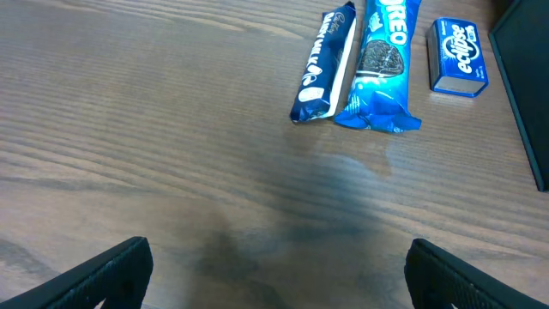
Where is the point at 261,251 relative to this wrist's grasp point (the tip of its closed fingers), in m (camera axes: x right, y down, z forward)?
(-0.009, 0.028, 0.083)

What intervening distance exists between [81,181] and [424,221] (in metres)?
0.243

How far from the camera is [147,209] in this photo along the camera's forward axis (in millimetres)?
190

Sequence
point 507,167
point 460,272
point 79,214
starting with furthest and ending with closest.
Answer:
1. point 507,167
2. point 79,214
3. point 460,272

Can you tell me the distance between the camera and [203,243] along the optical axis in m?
0.180

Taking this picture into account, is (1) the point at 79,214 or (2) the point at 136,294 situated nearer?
(2) the point at 136,294

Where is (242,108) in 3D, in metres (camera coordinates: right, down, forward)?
(-0.029, -0.039, 0.233)

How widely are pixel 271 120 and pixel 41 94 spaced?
20.0 centimetres

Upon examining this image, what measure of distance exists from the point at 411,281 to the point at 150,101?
8.91 inches

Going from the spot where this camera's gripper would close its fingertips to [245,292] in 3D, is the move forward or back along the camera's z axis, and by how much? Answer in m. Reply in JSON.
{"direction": "forward", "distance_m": 0.071}

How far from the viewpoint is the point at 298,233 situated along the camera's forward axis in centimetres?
18.4

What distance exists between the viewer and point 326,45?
0.234 m

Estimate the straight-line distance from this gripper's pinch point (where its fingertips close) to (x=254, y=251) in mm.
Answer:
88

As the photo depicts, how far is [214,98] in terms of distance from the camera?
239 millimetres

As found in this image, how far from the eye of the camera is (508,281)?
17.1 cm

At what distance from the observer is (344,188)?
20.0 centimetres

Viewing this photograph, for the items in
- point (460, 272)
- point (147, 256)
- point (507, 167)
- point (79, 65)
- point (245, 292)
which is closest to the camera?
point (460, 272)

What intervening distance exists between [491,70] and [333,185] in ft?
0.663

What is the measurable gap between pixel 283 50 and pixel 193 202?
6.61 inches

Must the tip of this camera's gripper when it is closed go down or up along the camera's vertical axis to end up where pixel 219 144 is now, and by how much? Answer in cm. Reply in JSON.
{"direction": "up", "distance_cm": 4.2}

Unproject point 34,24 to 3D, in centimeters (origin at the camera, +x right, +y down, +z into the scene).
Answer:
(-24.8, -13.4, 28.3)

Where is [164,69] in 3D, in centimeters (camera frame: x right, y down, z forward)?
(-10.3, -7.9, 25.4)

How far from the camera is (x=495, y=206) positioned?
195 mm

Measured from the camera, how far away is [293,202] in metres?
0.194

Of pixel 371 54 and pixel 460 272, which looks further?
pixel 371 54

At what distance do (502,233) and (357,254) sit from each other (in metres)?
0.102
